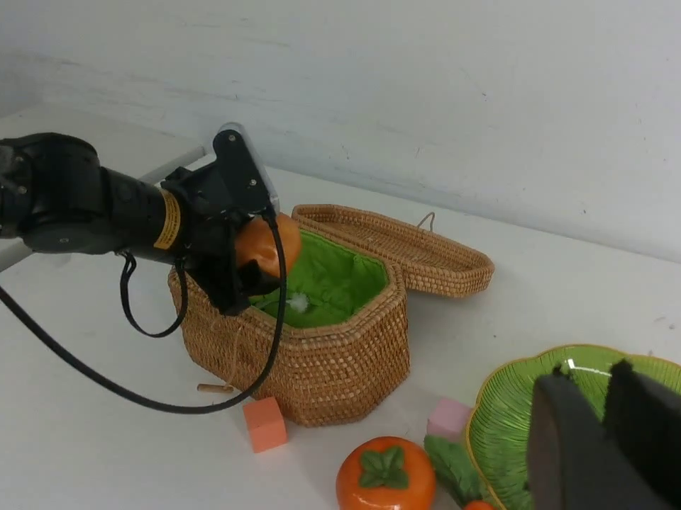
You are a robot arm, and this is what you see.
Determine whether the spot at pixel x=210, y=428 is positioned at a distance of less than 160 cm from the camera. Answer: Yes
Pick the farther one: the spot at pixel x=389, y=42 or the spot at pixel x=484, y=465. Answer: The spot at pixel x=389, y=42
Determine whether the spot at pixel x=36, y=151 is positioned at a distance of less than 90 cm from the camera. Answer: Yes
